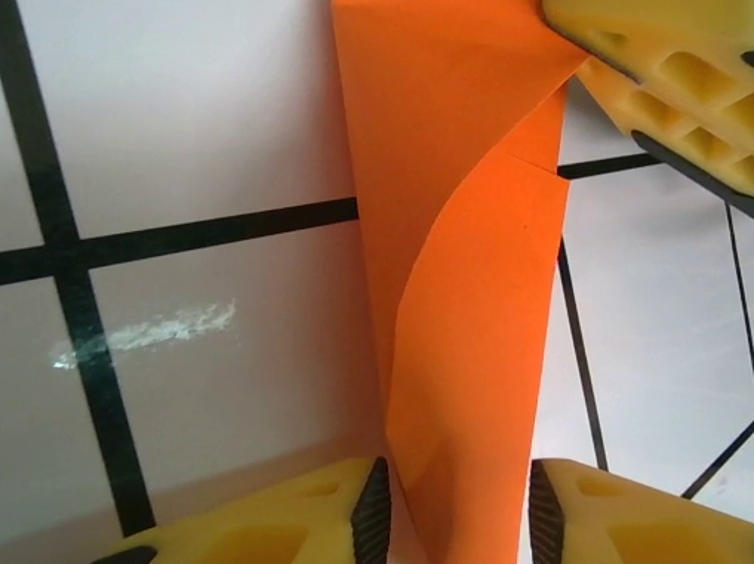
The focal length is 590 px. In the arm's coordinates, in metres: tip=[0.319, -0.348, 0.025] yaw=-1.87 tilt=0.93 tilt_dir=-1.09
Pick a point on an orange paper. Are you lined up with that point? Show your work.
Orange paper: at (452, 67)
Spot straight below the gripper: (414, 474)
Gap right in the picture ≈ -0.004 m
Gap up in the picture ≈ 0.069 m
Picture right, in the arm's axes = (cos(yaw), sin(yaw)) = (cos(-1.87), sin(-1.87)) = (-0.295, -0.956)
Picture up, in the arm's axes = (-sin(yaw), cos(yaw)) = (0.956, -0.295)
Move = gap right · picture right + gap up · picture up = -0.004 · (-0.295, -0.956) + 0.069 · (0.956, -0.295) = (0.067, -0.017) m
Goal = tip + move = (0.319, -0.348) + (0.067, -0.017) = (0.386, -0.365) m
Length of the move = √(0.067² + (-0.017)²) = 0.069 m
Lined up (within 0.02 m)? 0.069 ≥ 0.02, so no
